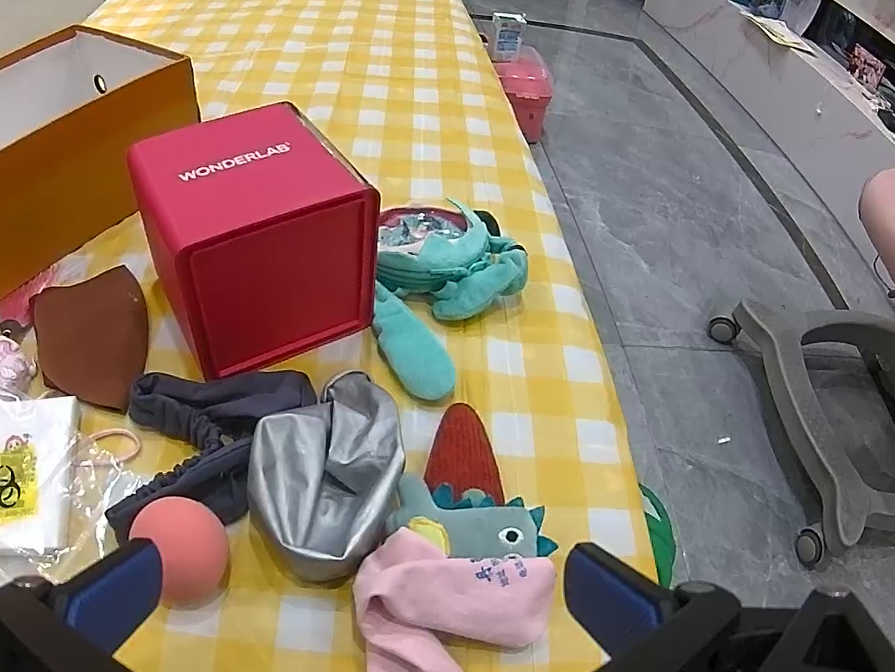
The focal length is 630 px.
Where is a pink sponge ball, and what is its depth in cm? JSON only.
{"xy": [182, 527], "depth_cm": 27.3}
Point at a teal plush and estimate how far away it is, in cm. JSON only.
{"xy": [409, 346], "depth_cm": 37.7}
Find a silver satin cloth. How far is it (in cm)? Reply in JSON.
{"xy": [326, 467], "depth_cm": 31.7}
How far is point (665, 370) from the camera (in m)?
0.910
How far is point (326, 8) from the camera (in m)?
0.775
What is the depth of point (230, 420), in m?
0.339
